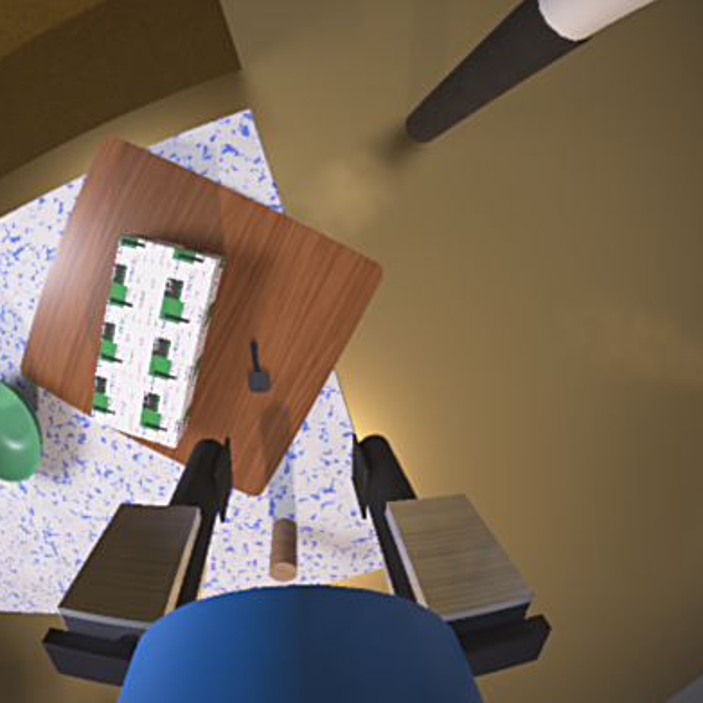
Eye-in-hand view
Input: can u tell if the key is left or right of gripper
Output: Left.
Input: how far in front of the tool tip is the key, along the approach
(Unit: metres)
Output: 0.285 m.
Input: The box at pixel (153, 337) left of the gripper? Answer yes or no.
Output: Yes.
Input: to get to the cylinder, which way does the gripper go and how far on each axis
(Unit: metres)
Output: Left: 0.007 m, down: 0.238 m, forward: 0.233 m.
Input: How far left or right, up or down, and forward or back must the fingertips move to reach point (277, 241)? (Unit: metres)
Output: Left: 0.010 m, up: 0.091 m, forward: 0.283 m.
